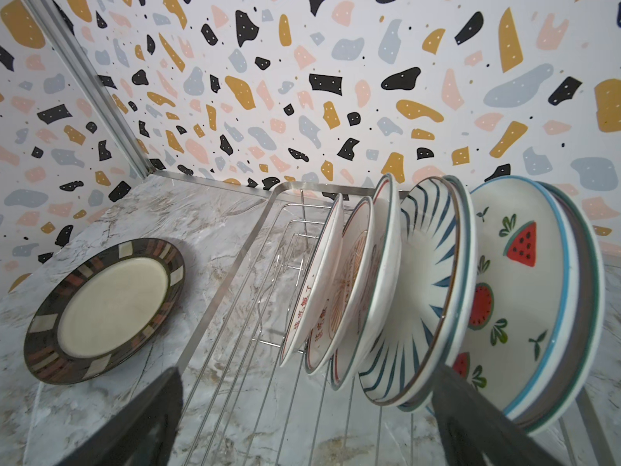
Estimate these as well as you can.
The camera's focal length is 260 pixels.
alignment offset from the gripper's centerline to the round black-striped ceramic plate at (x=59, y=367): 324 millimeters left and 209 millimeters down
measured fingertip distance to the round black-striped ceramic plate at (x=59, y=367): 419 millimeters
